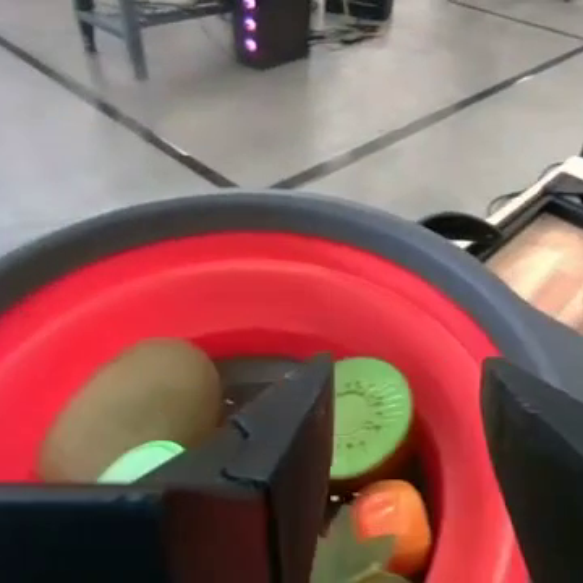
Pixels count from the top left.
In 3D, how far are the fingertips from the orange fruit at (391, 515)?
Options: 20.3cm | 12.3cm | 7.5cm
7.5cm

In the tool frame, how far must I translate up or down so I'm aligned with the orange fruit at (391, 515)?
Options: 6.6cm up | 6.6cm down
6.6cm down

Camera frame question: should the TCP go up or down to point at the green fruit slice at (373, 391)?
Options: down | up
down

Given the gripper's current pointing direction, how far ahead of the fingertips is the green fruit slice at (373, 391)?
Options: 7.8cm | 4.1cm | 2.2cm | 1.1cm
7.8cm

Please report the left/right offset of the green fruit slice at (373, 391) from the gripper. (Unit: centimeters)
0.5cm left

